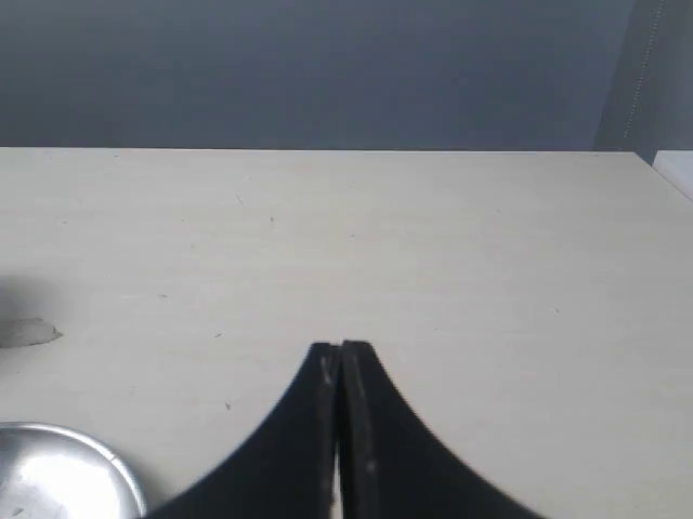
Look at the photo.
Can you tell how far the point at (298, 332) is from the camera?
About 16 inches from the camera.
Can you tell how far the point at (392, 362) is from the camera?
About 15 inches from the camera.
Can you tell how far the point at (623, 162) is from the camera?
About 26 inches from the camera.
Can you tell how far the point at (134, 37) is from the camera?
About 35 inches from the camera.
Can you tell how far the point at (585, 43) is from the camera?
About 35 inches from the camera.
Can you tell how far the point at (512, 249) is from the camera?
About 20 inches from the camera.
depth of the point at (56, 212)
The camera is 21 inches from the point at (56, 212).
